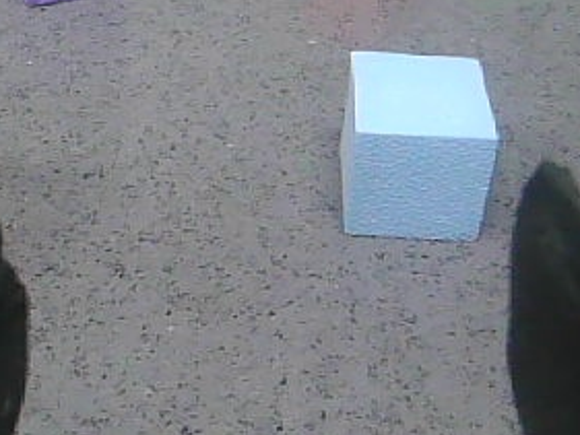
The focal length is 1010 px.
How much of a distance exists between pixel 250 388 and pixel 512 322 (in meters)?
0.280

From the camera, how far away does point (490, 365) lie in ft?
1.328

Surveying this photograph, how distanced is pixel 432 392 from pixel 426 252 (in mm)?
74

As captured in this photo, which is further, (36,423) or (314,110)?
(314,110)

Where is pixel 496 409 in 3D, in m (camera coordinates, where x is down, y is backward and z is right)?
(0.070, -0.390, 0.076)

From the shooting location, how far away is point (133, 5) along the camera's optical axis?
58.2 centimetres

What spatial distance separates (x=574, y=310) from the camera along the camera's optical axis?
0.332 ft

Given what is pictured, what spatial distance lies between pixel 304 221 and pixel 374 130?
2.53 inches

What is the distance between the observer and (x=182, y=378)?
1.285ft

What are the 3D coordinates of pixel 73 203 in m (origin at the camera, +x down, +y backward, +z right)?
(-0.007, -0.457, -0.097)

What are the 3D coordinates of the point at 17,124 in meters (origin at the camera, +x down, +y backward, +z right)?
(-0.045, -0.495, -0.133)

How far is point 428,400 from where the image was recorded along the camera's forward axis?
1.282 feet

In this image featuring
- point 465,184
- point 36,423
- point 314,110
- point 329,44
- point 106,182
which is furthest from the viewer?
point 329,44

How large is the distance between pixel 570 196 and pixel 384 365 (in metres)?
0.302

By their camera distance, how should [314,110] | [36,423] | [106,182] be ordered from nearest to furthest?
[36,423]
[106,182]
[314,110]

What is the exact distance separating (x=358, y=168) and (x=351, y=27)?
6.87 inches

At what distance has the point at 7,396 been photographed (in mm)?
110

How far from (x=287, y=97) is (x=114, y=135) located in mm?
92

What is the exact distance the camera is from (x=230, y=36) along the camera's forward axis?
0.564 m

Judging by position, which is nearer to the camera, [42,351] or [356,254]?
[42,351]

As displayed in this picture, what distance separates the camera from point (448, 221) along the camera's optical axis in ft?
1.465

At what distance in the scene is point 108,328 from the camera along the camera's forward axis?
0.406m

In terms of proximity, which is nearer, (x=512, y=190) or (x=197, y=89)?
(x=512, y=190)
